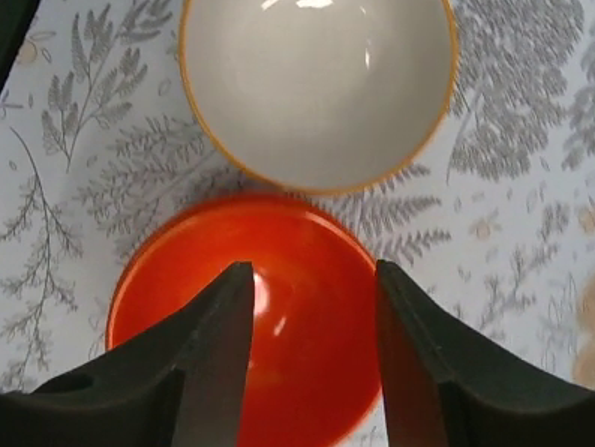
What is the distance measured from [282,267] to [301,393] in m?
0.06

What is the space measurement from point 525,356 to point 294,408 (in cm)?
15.2

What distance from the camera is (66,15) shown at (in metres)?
0.26

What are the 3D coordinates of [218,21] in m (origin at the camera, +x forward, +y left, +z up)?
(0.254, 0.035, 0.088)

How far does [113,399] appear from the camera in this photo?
6.5 centimetres

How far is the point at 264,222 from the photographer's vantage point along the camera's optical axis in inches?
9.87

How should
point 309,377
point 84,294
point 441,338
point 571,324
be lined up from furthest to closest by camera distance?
point 571,324
point 84,294
point 309,377
point 441,338

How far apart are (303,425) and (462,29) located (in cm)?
20.4

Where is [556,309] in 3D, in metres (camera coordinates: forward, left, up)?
(0.332, -0.148, -0.049)

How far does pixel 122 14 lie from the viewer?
0.859 feet

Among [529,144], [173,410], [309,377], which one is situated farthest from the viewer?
[529,144]

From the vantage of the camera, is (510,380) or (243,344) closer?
(510,380)

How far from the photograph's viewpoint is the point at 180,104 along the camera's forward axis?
27.4 cm

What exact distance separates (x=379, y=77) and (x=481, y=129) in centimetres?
6.2

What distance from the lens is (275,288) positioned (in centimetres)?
26.9

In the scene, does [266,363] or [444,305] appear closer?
[266,363]

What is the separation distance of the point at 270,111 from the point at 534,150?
0.471 feet

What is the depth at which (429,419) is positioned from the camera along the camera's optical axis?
75 mm

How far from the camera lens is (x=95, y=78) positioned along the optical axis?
0.27 metres

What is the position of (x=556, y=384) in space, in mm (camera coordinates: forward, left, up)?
(74, -33, -20)

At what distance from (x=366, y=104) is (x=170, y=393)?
23.6 cm

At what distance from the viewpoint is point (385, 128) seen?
28.2 cm

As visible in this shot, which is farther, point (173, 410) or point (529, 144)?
point (529, 144)
